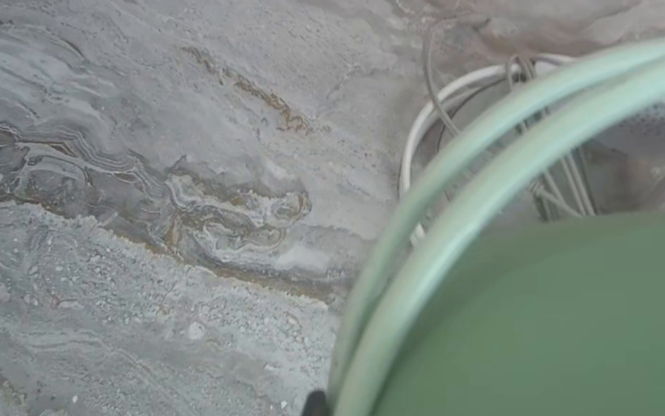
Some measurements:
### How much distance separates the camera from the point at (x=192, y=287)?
It's 0.329 m away.

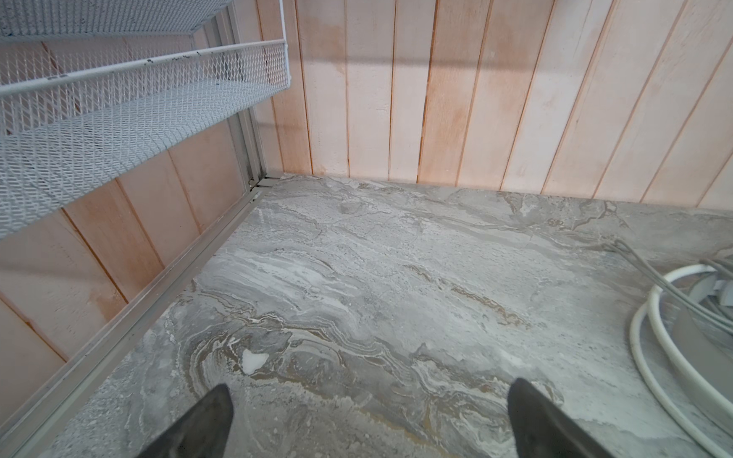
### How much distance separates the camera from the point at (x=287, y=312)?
It's 0.254 m away.

